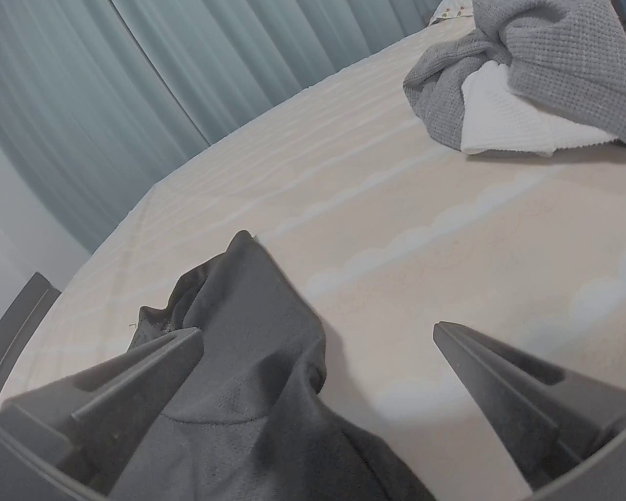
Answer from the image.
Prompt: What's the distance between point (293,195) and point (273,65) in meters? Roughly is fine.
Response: About 1.13 metres.

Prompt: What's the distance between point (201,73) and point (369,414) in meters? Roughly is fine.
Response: About 1.41 metres.

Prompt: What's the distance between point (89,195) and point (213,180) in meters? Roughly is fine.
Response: About 1.83 metres.

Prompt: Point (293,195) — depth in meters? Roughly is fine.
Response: About 0.25 metres.

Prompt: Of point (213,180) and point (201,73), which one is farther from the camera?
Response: Point (201,73).

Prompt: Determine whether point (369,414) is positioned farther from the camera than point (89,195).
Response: No.

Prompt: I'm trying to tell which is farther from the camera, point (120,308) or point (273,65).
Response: Point (273,65).

